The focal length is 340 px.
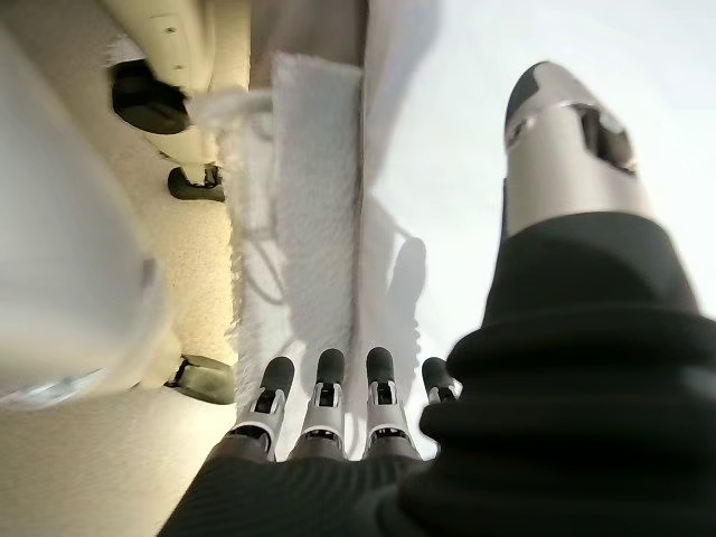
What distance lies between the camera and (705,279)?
0.233 m
